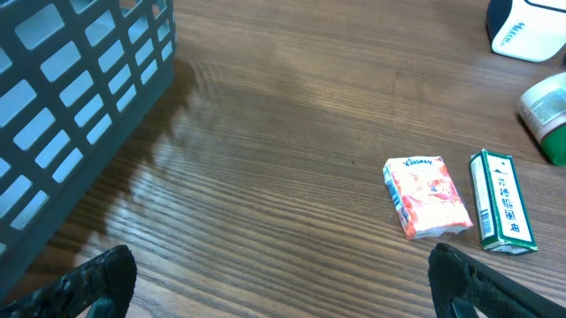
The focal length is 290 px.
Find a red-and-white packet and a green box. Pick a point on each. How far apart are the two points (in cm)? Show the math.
Red-and-white packet: at (425, 196), depth ≈ 24.6 cm
Green box: at (500, 212), depth ≈ 24.7 cm
Gap across the image ≈ 6.9 cm
Depth gap = 24.7 − 24.6 = 0.1 cm
Distance = √(gap across the image² + depth gap²) = √(6.9² + 0.1²) = 6.9 cm
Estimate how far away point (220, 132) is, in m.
0.30
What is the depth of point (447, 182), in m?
0.25
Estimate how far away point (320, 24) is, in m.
0.42
